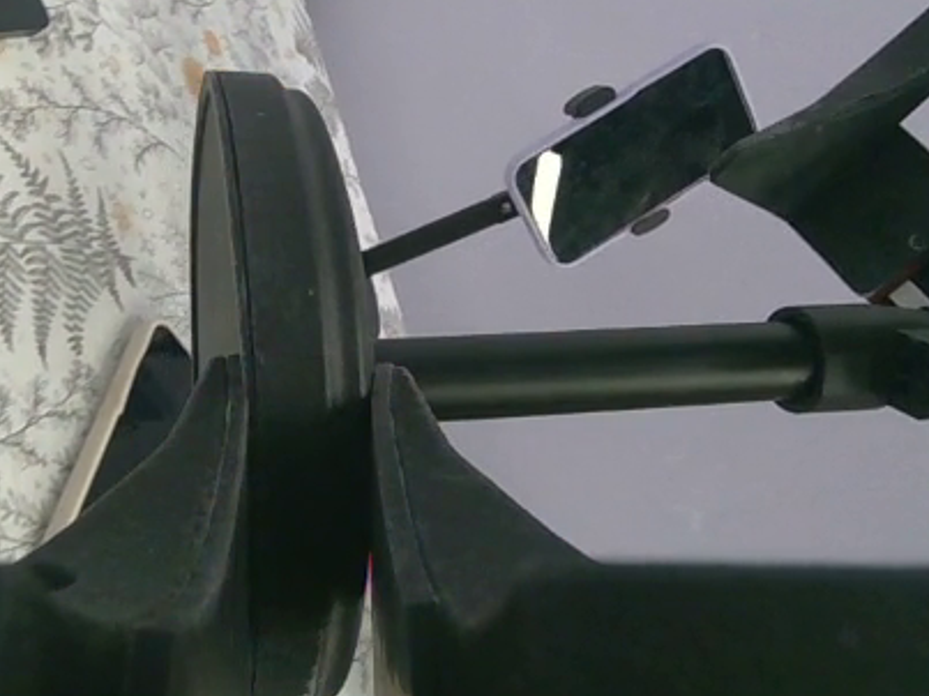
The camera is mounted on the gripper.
What is the real-world size of the phone at pixel [614, 169] at its longest?
149 mm
Estimate the camera's range to the phone at pixel [614, 169].
573 mm
